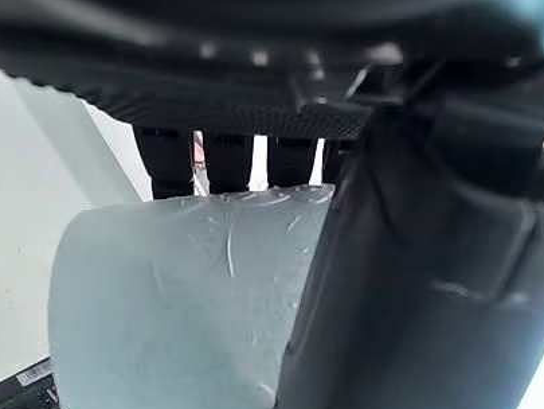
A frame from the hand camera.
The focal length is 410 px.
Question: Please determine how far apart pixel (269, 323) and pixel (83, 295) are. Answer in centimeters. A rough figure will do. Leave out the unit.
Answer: 5

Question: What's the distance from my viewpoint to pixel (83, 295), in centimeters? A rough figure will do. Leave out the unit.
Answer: 10

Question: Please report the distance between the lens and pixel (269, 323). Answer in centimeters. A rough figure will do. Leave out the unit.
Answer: 9

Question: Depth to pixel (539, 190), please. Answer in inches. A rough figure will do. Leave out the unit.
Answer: 2

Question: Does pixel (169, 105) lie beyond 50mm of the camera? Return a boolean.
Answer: True

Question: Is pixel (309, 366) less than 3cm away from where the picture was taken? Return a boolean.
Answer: False

